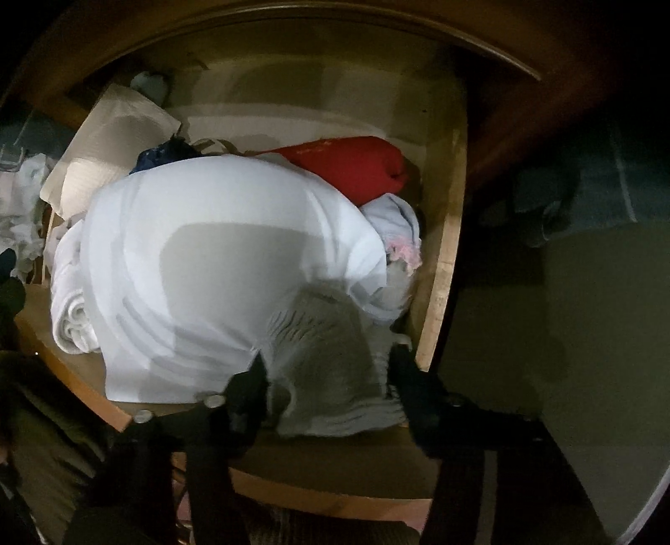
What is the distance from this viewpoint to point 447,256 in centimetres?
13.1

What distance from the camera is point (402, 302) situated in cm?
15.0

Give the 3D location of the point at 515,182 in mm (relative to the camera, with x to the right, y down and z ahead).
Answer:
(132, -74, 141)

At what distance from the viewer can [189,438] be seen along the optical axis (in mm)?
57

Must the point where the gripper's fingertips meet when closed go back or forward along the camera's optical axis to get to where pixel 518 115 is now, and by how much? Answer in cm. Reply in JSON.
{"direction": "back", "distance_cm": 4.2}

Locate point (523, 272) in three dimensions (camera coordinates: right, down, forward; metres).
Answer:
(0.196, -0.014, 0.212)

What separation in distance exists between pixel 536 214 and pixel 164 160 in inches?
9.88

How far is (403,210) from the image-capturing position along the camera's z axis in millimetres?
154

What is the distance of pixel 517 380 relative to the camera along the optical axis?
188 mm

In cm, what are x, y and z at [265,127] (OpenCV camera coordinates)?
(-6.2, -14.5, 19.8)

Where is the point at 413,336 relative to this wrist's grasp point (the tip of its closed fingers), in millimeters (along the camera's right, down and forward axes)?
(45, -8, 11)

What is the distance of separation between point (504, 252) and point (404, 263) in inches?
7.79

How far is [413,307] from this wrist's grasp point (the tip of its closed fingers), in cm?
5.7

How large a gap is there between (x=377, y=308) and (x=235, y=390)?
0.09 meters

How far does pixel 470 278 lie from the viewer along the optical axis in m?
0.33

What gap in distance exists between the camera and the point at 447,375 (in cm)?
33.3

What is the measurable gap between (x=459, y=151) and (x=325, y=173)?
3.36 inches

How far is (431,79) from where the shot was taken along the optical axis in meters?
0.17

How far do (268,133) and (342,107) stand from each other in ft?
0.24

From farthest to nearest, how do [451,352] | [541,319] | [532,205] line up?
1. [451,352]
2. [541,319]
3. [532,205]

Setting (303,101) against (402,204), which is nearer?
(402,204)

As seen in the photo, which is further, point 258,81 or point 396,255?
point 258,81

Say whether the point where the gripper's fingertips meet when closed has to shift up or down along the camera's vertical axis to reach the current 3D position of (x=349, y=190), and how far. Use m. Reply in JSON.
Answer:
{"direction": "up", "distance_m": 0.095}

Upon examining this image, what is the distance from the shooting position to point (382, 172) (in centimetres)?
14.7

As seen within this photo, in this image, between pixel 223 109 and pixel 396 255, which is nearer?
pixel 396 255

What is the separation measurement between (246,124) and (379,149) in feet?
0.46

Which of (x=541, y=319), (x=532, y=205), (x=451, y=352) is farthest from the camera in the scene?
(x=451, y=352)
